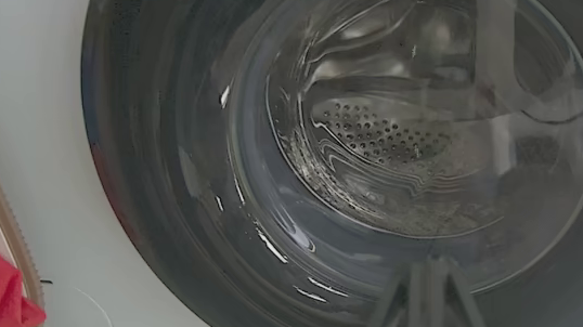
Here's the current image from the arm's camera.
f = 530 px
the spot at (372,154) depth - 51.0 cm
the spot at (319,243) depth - 53.6 cm
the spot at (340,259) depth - 53.7 cm
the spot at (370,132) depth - 50.2 cm
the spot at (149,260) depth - 51.0 cm
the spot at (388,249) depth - 54.2 cm
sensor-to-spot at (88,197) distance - 56.2 cm
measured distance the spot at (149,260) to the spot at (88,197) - 9.5 cm
